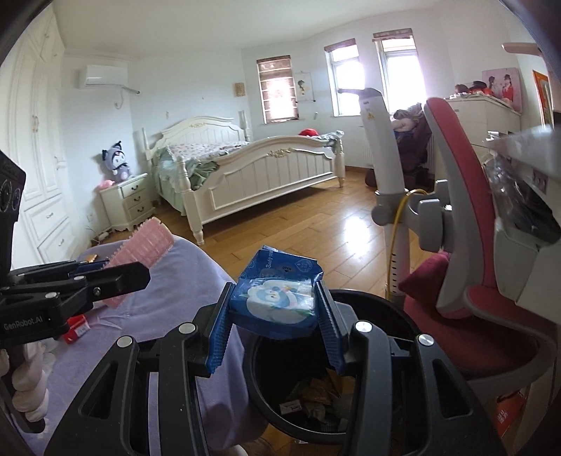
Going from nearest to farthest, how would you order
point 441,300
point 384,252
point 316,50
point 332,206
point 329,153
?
point 441,300
point 384,252
point 332,206
point 329,153
point 316,50

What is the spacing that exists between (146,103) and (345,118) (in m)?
3.263

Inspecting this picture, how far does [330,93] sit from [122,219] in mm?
3737

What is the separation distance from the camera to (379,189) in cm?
47.8

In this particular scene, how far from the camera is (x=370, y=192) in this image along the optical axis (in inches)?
89.32

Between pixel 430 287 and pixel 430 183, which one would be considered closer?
pixel 430 287

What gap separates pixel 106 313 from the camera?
23.0 cm

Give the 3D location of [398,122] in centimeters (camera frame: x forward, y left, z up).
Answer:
(180.8, -132.2, 119.8)

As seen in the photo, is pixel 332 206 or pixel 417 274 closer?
pixel 417 274

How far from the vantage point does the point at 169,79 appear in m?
2.573

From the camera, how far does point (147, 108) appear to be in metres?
2.540

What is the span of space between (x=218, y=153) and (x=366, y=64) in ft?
9.063

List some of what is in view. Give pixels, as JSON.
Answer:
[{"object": "pink desk chair", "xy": [466, 196]}]

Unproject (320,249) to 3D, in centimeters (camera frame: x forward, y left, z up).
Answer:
(136.1, -28.9, -9.7)

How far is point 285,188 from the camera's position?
206.0 centimetres

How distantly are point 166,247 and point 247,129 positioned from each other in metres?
4.128

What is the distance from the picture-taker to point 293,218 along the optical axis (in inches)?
73.41

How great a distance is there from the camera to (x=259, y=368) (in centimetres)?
29.9
